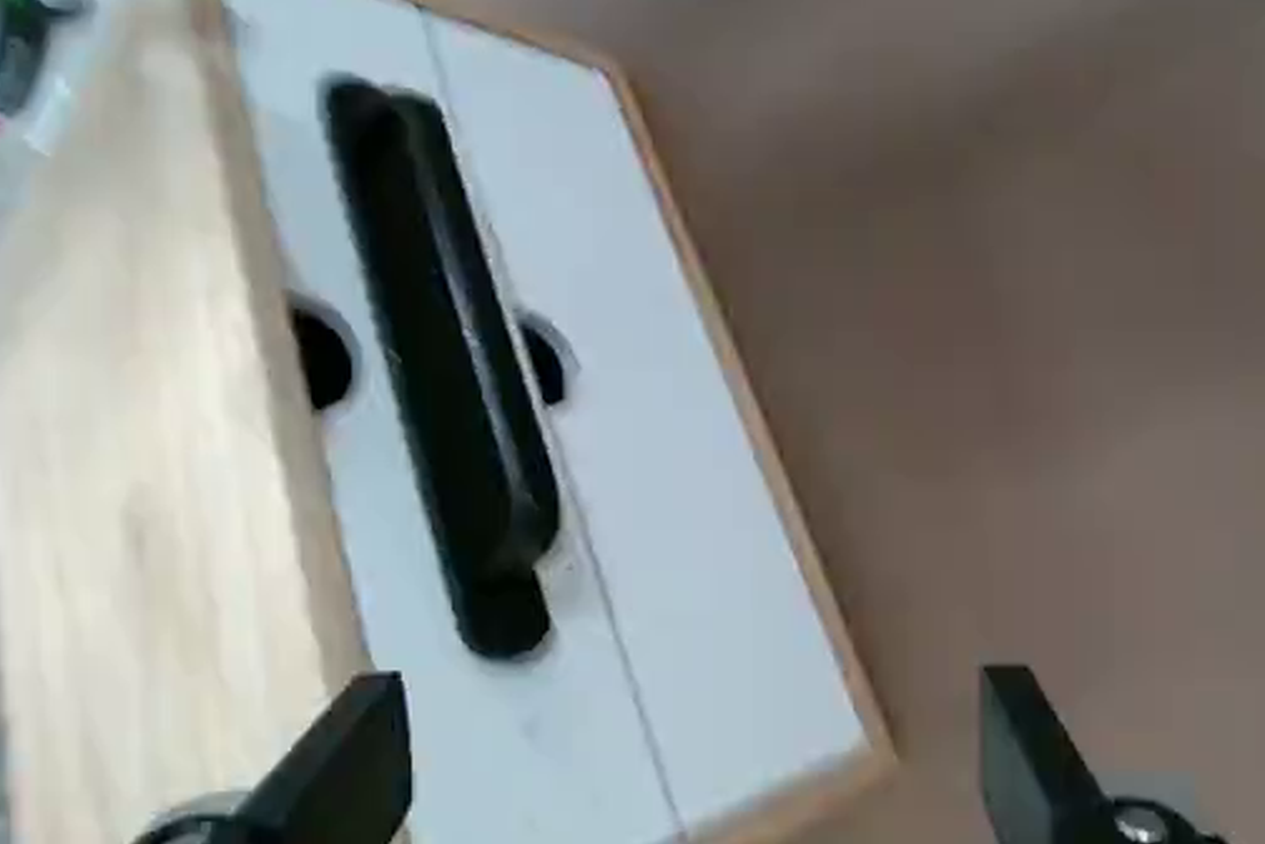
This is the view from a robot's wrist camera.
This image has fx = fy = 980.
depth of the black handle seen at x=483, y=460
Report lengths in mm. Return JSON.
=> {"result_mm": 275}
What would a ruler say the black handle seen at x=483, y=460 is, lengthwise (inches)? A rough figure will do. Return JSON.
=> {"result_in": 7}
